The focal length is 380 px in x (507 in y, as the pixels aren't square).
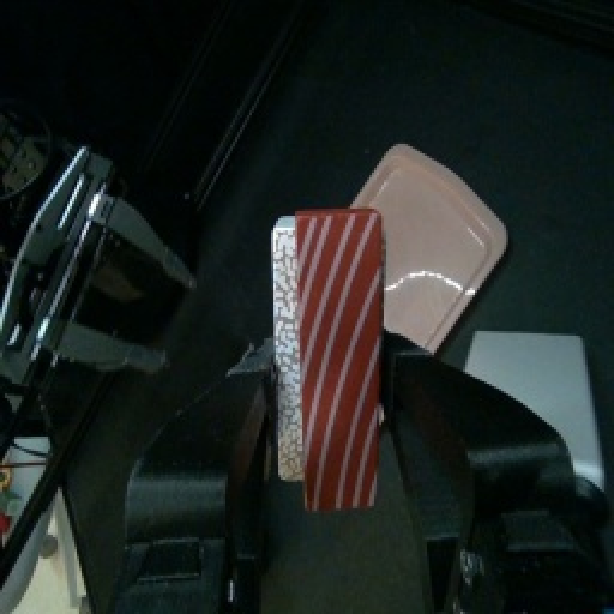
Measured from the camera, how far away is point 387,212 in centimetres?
36.4
